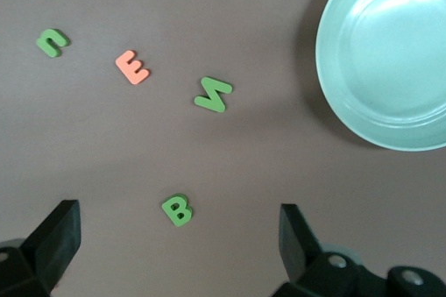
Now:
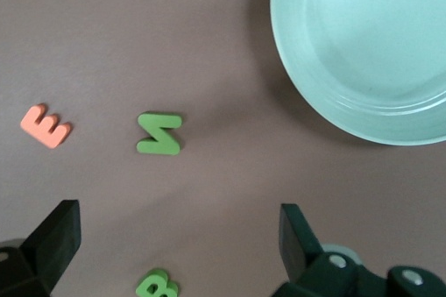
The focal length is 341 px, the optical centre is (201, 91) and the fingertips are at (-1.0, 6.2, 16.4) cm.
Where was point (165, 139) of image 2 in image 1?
[216, 99]
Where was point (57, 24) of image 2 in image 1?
out of view
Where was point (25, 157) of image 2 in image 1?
[111, 86]
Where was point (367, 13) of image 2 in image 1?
[383, 48]
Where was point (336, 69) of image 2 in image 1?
[350, 83]
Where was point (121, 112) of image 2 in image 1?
[189, 71]
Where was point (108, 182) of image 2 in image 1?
[165, 120]
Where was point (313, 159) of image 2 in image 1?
[320, 148]
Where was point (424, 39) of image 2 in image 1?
[419, 77]
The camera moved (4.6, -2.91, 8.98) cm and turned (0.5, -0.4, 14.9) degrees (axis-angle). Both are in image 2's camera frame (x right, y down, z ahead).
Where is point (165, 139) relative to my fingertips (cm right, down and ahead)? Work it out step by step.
In image 1: (216, 99)
Lens distortion: small
Without the rotation = (216, 99) rotated by (-0.5, 0.4, -14.9) degrees = (220, 98)
Disparity in x = 220 - 165 = 55 px
Pixels from centre = 220 - 201 = 19 px
Depth = (focal length * move right - pixels from centre * move ahead) / disparity = (341 * 4.6 - 19 * 8.98) / 55 = (1568.6 - 170.62) / 55 = 1397.98 / 55 = 25.4 cm
Right of the camera = (x - centre x) * depth / focal length = (165 - 201) * 25.4 / 341 = -2.7 cm
Down from the camera = (y - centre y) * depth / focal length = (139 - 91) * 25.4 / 341 = 3.6 cm
From the fingertips = (right, down, depth) - fingertips = (-2.7, 3.6, 25.4) - (-1.0, 6.2, 16.4) = (-1.7, -2.6, 9.0) cm
Would closing now pinch that exact spot? no
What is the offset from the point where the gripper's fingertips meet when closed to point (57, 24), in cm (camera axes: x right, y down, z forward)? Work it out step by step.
In image 1: out of view, so can't triangulate
Depth by eye ~ 24.6 cm
Right of the camera = (x - centre x) * depth / focal length = (57 - 201) * 24.6 / 341 = -10.4 cm
Down from the camera = (y - centre y) * depth / focal length = (24 - 91) * 24.6 / 341 = -4.8 cm
From the fingertips = (right, down, depth) - fingertips = (-10.4, -4.8, 24.6) - (-1.0, 6.2, 16.4) = (-9.4, -11.0, 8.2) cm
Would closing now pinch that exact spot? no
